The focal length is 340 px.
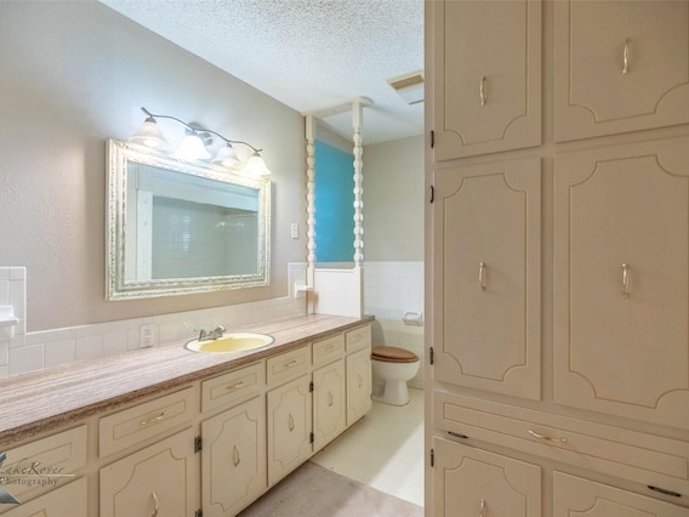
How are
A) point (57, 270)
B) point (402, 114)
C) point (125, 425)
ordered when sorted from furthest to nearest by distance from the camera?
point (402, 114) → point (57, 270) → point (125, 425)

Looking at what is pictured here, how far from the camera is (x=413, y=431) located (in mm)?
2619

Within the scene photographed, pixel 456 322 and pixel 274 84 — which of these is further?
pixel 274 84

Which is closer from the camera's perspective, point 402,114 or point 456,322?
point 456,322

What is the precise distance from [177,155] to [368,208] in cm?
219

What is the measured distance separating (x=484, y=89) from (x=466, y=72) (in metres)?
0.10

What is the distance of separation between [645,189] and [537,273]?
13.5 inches

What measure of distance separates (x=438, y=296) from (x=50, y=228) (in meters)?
1.65

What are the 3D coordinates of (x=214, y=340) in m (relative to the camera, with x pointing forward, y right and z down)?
(1.96, -0.77, 0.48)

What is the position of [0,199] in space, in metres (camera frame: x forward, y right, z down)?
(1.30, -1.36, -0.23)

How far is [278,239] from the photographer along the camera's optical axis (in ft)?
8.70

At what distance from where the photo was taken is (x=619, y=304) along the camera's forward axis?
966 millimetres

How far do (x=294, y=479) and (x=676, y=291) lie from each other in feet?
6.69

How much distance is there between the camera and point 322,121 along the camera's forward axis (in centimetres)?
315

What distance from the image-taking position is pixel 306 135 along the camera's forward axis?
2.92 metres

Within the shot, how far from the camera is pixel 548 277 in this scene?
3.48 feet

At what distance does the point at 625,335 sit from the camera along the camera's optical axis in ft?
3.15

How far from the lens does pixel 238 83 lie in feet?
7.59

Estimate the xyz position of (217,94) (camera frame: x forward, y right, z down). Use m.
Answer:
(2.18, -0.83, -1.07)

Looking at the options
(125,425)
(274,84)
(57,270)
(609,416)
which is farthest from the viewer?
(274,84)

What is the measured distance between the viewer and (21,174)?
1.35m

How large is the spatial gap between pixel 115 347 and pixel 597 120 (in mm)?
2142

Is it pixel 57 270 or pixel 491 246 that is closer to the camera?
pixel 491 246
